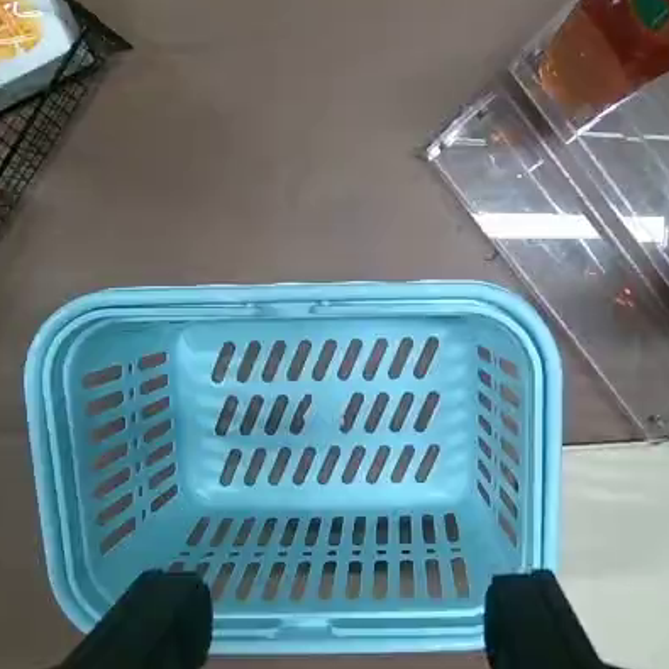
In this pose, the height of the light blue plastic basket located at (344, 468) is 7.1 in.
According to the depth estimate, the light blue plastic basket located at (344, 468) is 23.0 in from the camera.
